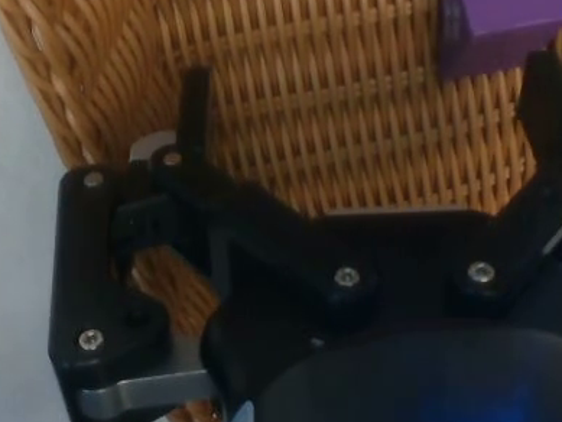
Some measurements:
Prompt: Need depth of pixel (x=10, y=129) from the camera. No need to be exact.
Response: 32 cm

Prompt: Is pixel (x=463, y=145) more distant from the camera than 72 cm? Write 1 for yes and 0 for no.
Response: 0

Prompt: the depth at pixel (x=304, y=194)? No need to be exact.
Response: 34 cm

